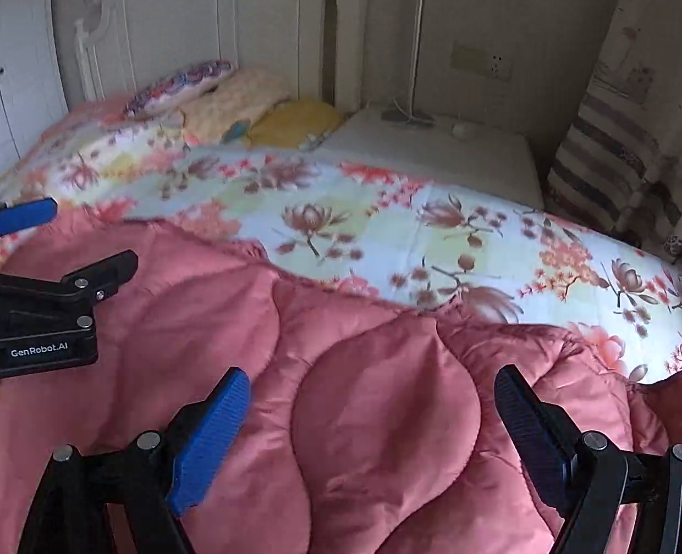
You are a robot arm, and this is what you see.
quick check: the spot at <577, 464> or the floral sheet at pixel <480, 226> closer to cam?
The spot at <577, 464> sits closer.
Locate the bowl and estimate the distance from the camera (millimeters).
I don't see the bowl anywhere in the frame.
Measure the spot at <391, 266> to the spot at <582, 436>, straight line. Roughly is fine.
approx 249 millimetres
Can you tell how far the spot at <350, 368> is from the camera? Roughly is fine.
Around 200 millimetres.
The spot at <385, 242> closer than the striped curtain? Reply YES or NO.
YES.
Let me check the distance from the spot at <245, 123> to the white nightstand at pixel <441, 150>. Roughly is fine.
Roughly 571 millimetres.
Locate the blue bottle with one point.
No blue bottle in view, so I can't say.
